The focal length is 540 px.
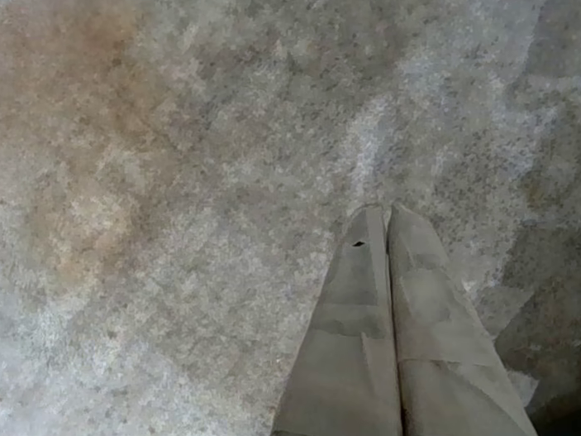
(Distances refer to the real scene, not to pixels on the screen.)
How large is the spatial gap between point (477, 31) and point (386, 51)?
0.254ft

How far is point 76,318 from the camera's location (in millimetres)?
551

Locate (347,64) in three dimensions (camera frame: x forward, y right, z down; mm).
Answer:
(468, 50, -132)

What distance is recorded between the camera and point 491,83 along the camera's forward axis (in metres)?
0.453

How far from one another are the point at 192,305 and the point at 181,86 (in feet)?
0.676

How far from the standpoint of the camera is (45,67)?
1.661 ft

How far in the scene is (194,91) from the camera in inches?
19.31

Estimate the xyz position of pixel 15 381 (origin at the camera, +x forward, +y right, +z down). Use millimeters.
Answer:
(575, -288, 173)

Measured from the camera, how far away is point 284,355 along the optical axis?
526mm

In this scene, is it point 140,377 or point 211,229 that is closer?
point 211,229

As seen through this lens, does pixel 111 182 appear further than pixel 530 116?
Yes

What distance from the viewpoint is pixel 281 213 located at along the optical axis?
500 millimetres

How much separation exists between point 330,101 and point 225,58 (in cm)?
9.9

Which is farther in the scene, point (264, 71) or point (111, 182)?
point (111, 182)

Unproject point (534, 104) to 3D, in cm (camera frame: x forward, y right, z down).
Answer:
(45.1, 21.0, -9.8)

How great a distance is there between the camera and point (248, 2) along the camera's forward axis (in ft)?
1.542

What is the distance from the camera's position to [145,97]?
1.633ft

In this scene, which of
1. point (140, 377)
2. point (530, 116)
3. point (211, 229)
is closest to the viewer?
point (530, 116)

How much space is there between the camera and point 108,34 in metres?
0.492

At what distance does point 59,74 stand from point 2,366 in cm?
30.5

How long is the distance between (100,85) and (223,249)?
0.183 meters

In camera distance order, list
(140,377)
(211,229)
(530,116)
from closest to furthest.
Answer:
1. (530,116)
2. (211,229)
3. (140,377)

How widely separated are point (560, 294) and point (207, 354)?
346mm
